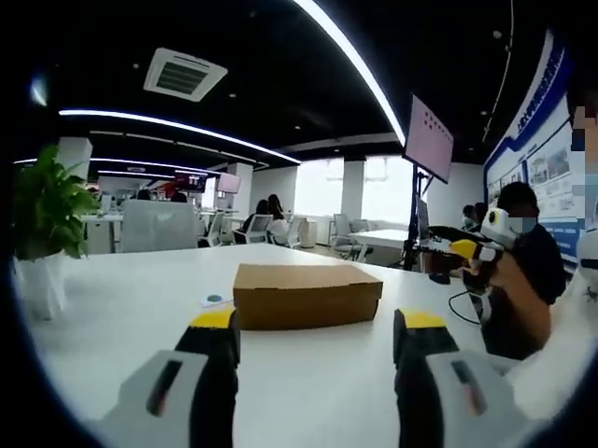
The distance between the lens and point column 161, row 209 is 82 centimetres.
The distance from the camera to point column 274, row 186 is 620 centimetres.
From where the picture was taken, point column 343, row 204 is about 553 centimetres away.
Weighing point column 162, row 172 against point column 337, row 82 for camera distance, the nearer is point column 337, row 82.
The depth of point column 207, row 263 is 69 centimetres.
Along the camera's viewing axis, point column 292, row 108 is 311 centimetres out.
